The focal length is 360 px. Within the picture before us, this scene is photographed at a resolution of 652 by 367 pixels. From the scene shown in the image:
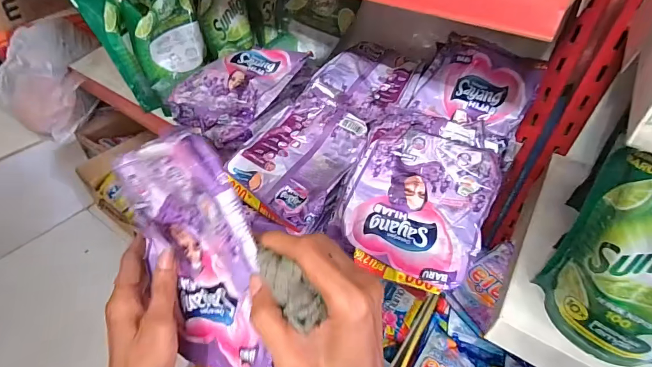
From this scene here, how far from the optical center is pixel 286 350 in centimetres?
19.9

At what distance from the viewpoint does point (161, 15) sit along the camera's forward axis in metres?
0.534

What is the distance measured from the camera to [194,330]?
0.299 metres

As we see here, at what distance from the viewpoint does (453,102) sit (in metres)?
0.509

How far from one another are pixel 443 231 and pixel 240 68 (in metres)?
0.383

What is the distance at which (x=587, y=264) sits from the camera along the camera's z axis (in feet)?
1.013

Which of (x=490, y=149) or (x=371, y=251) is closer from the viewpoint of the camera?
(x=371, y=251)

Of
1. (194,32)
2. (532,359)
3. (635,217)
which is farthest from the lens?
(194,32)

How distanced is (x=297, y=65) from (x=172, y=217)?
35.6 cm

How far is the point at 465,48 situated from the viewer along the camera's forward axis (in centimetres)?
50.2

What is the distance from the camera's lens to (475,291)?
24.13 inches

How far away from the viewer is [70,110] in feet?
2.744

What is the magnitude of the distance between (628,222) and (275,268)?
10.24 inches

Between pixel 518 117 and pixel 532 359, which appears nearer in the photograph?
pixel 532 359

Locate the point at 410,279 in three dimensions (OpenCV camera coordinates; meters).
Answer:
(0.084, 0.094, 0.358)

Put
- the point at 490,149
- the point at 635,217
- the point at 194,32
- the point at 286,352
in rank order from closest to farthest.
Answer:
the point at 286,352, the point at 635,217, the point at 490,149, the point at 194,32

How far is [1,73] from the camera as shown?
2.765 ft

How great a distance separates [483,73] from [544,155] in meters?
0.168

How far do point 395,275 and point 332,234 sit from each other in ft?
0.268

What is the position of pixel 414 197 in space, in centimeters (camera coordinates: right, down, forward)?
(9.7, 1.6, 39.8)

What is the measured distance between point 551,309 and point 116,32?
675mm

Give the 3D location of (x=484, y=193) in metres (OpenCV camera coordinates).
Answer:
(0.167, 0.010, 0.383)
